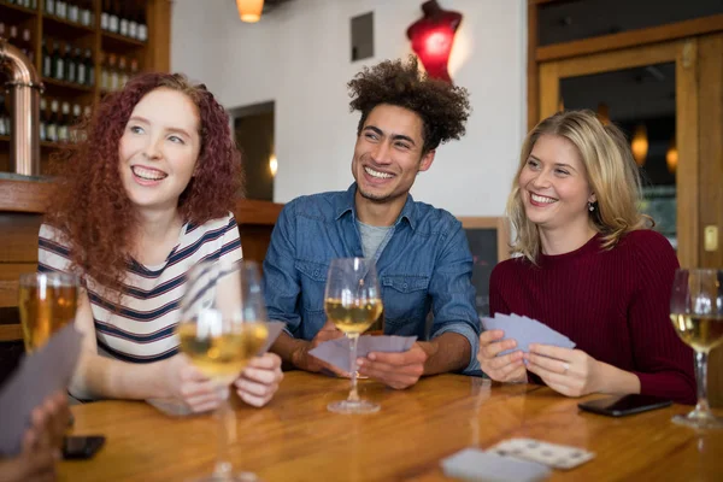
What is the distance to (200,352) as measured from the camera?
0.67 metres

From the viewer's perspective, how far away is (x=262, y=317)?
2.31ft

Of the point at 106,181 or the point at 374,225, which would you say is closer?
the point at 106,181

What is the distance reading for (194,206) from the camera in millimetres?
1545

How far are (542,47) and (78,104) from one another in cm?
322

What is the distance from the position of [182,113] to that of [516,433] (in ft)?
3.30

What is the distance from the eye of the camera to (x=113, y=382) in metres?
1.03

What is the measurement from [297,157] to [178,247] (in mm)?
3385

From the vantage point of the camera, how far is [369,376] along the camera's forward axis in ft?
3.83

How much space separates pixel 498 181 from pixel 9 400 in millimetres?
3494

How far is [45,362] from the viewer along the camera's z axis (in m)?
0.55

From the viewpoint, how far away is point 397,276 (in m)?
1.87

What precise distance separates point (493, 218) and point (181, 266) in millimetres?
2482

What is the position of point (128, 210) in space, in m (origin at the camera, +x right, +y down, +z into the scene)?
(-0.51, -0.07, 1.41)

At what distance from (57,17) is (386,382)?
13.5 ft

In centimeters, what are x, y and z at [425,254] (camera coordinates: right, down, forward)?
(19, 4, 188)

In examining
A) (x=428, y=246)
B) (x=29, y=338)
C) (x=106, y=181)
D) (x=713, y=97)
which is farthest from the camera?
(x=713, y=97)

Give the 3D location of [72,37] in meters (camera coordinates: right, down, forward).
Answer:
(-2.06, -1.45, 4.57)

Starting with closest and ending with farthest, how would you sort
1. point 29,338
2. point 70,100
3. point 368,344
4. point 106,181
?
point 29,338 < point 368,344 < point 106,181 < point 70,100

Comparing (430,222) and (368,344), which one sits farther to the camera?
(430,222)

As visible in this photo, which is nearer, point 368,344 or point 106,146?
point 368,344

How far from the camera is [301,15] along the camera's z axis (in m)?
4.84

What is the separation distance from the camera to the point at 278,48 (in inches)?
196
